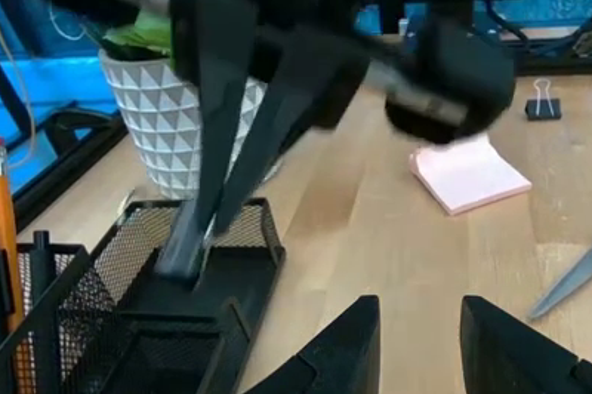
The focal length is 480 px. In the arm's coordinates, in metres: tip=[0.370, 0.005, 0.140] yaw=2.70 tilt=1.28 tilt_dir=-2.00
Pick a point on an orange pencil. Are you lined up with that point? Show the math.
Orange pencil: pixel (5, 209)
Going straight down, the gripper lands: below the picture
Gap right in the picture ≈ -0.178 m
Gap up in the picture ≈ 0.106 m
Picture right, in the arm's axes = (cos(yaw), sin(yaw)) = (cos(2.70), sin(2.70)) = (-0.904, 0.427)
Picture up, in the arm's axes = (-sin(yaw), cos(yaw)) = (-0.427, -0.904)
Move = gap right · picture right + gap up · picture up = -0.178 · (-0.904, 0.427) + 0.106 · (-0.427, -0.904) = (0.116, -0.172) m
New position = tip + move = (0.370, 0.005) + (0.116, -0.172) = (0.486, -0.167) m
Distance to move = √(0.116² + (-0.172)²) = 0.207 m
Lined up (within 0.02 m)? 0.207 ≥ 0.02, so no
